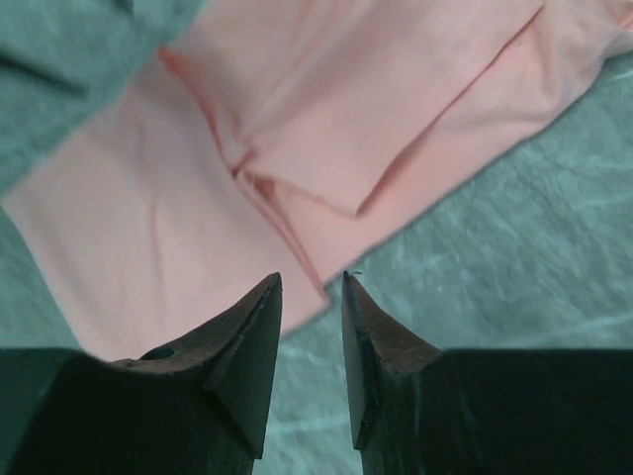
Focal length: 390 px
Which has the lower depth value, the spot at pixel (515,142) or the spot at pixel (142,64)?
The spot at pixel (515,142).
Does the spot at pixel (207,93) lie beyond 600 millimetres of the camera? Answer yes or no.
No.
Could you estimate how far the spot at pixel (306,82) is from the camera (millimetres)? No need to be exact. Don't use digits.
Two hundred sixty millimetres.
